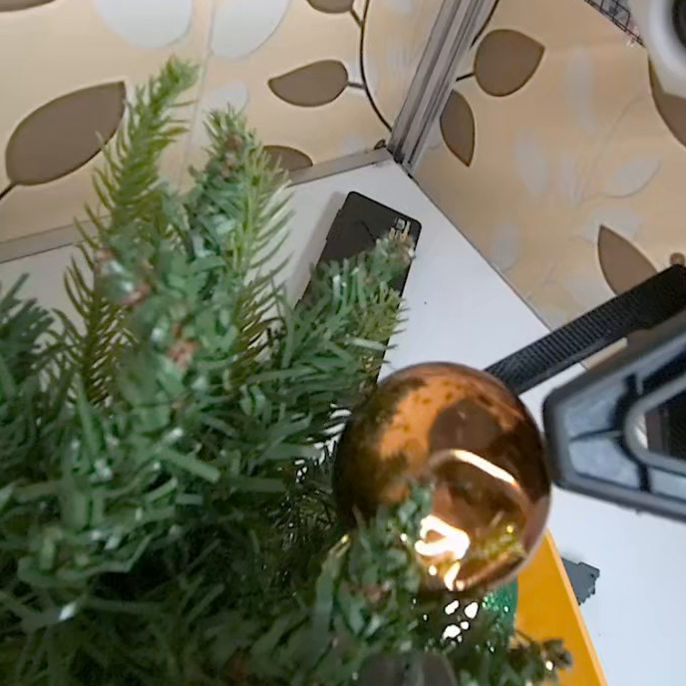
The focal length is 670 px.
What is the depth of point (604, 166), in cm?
71.8
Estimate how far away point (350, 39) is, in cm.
69.4
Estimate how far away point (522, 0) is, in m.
0.725
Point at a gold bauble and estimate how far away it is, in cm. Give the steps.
Position in the image: (440, 474)
Edges: (362, 403), (539, 541)
Span in pixels = sqrt((539 - 362)**2 + (541 - 403)**2) = 224 px
Actual span ~ 4.1 cm
Depth = focal length * actual span / span in pixels = 670 * 4.1 / 224 = 12.3 cm
